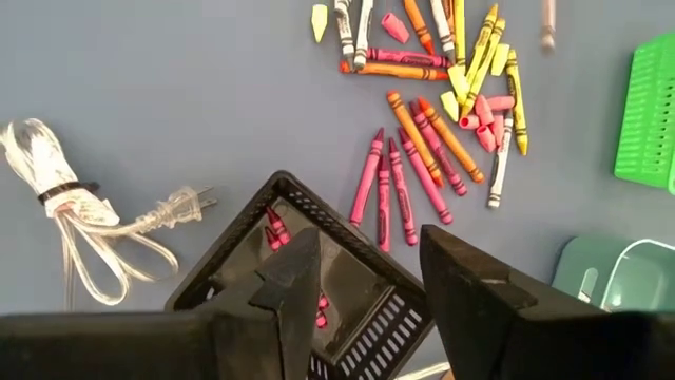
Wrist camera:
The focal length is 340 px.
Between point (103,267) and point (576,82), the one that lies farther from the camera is point (576,82).
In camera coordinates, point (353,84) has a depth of 273 mm.
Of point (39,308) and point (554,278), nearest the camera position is point (39,308).
